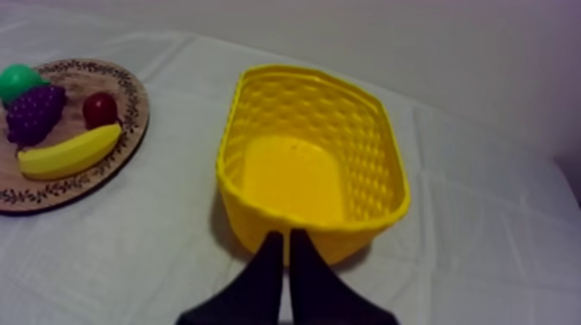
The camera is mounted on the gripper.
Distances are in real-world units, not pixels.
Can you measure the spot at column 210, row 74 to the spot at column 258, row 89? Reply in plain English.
Straight line: 17.2 centimeters.

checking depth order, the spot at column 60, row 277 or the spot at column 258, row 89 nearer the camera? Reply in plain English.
The spot at column 60, row 277 sits closer.

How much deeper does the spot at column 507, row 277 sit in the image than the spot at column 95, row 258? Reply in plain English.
It's 11.9 centimeters farther away.

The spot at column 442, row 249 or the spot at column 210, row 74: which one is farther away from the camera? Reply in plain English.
the spot at column 210, row 74

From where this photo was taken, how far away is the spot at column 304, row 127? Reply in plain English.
The spot at column 304, row 127 sits about 45.7 centimeters away.

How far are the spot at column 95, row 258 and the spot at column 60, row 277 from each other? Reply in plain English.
4.4 centimeters or so.

